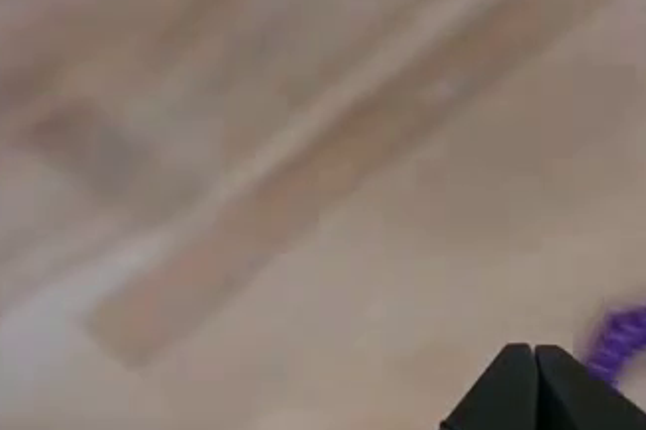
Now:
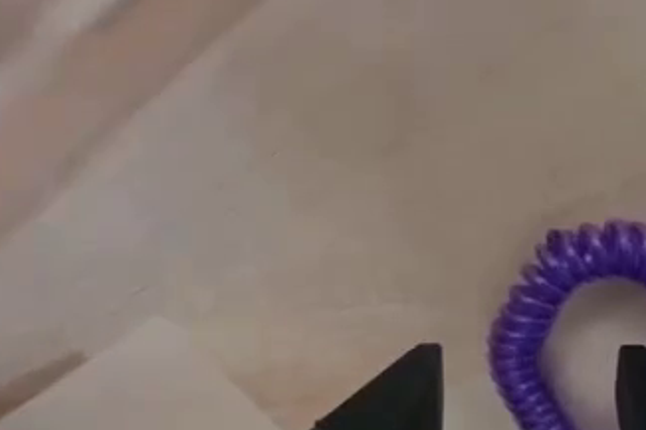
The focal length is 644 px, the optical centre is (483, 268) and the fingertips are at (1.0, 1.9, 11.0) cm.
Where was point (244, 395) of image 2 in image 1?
out of view
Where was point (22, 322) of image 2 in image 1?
[164, 423]
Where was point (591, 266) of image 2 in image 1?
out of view
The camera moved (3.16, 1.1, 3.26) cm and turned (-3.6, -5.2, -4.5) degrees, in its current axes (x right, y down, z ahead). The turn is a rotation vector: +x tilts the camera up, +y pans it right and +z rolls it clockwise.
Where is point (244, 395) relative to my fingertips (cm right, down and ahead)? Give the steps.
Match in image 1: out of view, so can't triangulate
Estimated depth ≈ 14.3 cm
Right of the camera = (x - centre x) · depth / focal length = (244 - 483) · 14.3 / 644 = -5.3 cm
Down from the camera = (y - centre y) · depth / focal length = (395 - 268) · 14.3 / 644 = 2.8 cm
From the fingertips = (right, down, depth) - fingertips = (-5.3, 2.8, 14.3) - (1.0, 1.9, 11.0) = (-6.3, 0.9, 3.3) cm
Between the fingers? no
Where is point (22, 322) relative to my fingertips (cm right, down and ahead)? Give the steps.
Match in image 1: (164, 423)
Lens distortion: small
Without the rotation = (164, 423) rotated by (3.6, 5.2, 4.5) degrees = (228, 354)
Disparity in x = 228 - 22 = 206 px
Pixels from centre = 228 - 483 = -255 px
Depth = (focal length · move right - pixels from centre · move ahead) / disparity = (644 · 3.16 - (-255) · 3.26) / 206 = (2035.04 - (-831.3)) / 206 = 2866.34 / 206 = 13.9 cm
Right of the camera ≈ -10.1 cm
Down from the camera ≈ 1.2 cm
From the fingertips = (right, down, depth) - fingertips = (-10.1, 1.2, 13.9) - (1.0, 1.9, 11.0) = (-11.1, -0.7, 2.9) cm
Between the fingers? no
